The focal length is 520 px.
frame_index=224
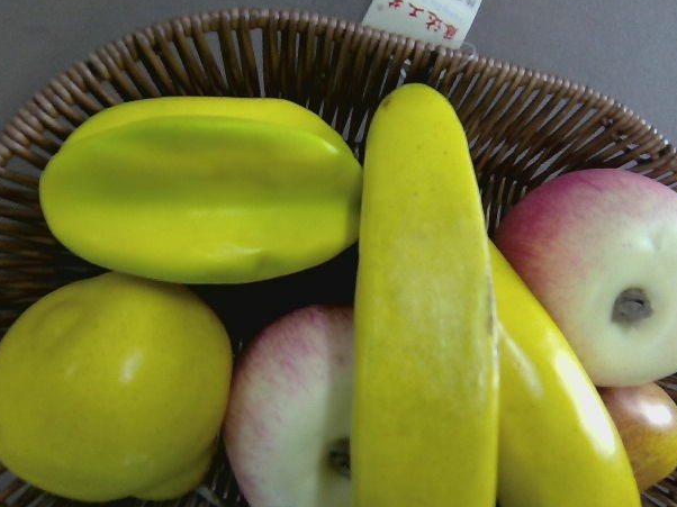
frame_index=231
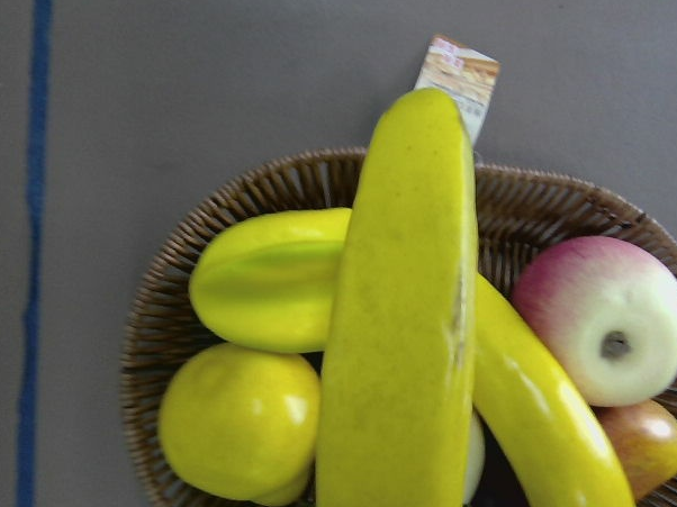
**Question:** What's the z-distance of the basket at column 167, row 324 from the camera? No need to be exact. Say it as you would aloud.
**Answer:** Twenty-six centimetres

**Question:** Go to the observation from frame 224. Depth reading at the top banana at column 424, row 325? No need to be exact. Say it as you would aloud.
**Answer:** Thirteen centimetres

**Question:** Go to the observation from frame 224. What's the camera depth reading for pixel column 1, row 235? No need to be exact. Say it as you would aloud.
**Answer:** Eighteen centimetres

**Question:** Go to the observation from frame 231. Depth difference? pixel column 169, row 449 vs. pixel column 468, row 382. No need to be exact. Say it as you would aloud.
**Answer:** Ten centimetres

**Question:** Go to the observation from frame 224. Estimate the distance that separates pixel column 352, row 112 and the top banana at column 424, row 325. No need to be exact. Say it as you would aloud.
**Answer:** Eleven centimetres

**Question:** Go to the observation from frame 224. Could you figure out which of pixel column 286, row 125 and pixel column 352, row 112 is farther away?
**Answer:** Pixel column 352, row 112

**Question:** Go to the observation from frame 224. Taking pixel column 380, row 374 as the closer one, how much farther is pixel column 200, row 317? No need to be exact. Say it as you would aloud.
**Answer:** Three centimetres

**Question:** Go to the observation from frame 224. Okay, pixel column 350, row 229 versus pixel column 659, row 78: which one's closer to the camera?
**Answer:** Pixel column 350, row 229

